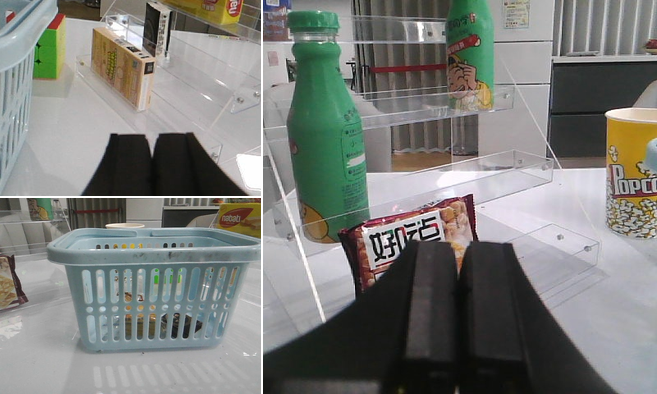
Q: Relative to the camera, is the surface at <90, 82> nearer than the surface at <228, 167>? Return a boolean.
A: false
Q: How far does the camera sit from the colour cube at <49, 46>? Tell me briefly.
A: Somewhere near 0.542 metres.
Q: Which is the more distant of the surface at <123, 95> and the surface at <207, 169>? Tell me briefly.
A: The more distant is the surface at <123, 95>.
Q: What is the depth value of the small carton at <121, 66>? Tell me briefly.
A: Maybe 0.511 metres.
Q: Please identify which of the surface at <73, 178> and the surface at <107, 193> is nearest the camera. Tell me briefly.
A: The surface at <107, 193> is in front.
